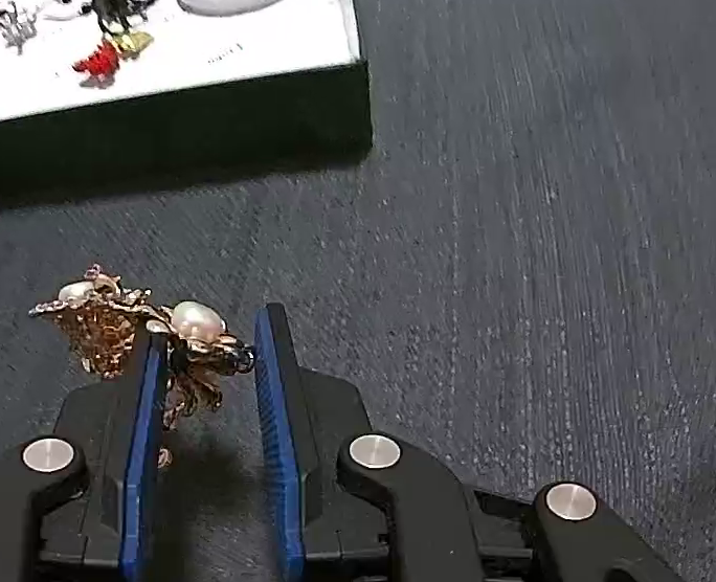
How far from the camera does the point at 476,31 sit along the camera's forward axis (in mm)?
255

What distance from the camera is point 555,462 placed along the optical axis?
5.95 inches

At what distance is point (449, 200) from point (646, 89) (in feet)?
0.325

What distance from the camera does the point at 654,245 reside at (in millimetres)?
184

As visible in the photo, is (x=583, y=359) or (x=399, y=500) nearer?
(x=399, y=500)

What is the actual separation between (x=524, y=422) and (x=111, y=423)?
0.107m

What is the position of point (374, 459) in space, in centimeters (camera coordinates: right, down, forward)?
(0.3, 2.2, 8.3)

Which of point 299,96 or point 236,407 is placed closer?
point 236,407

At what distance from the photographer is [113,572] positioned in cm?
6.4

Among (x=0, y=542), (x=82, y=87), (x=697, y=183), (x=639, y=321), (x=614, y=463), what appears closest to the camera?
(x=0, y=542)

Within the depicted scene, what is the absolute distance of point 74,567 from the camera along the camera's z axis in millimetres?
63

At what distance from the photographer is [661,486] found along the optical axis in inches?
5.64

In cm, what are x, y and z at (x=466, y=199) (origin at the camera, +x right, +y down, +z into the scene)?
(3.5, -2.8, 20.1)

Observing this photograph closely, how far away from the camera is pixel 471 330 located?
0.175 metres

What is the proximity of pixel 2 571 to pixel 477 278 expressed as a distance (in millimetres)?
150

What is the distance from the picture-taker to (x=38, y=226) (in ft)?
0.684

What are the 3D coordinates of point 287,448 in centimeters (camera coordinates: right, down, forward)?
(-0.9, 2.2, 8.6)

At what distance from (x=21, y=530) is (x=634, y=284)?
0.167 m

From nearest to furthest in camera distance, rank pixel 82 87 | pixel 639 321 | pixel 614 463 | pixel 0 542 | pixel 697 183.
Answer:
1. pixel 0 542
2. pixel 614 463
3. pixel 639 321
4. pixel 697 183
5. pixel 82 87

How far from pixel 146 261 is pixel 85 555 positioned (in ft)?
0.472

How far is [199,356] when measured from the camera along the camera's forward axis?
11.5cm

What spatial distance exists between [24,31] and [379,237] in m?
0.232

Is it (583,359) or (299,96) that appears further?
(299,96)
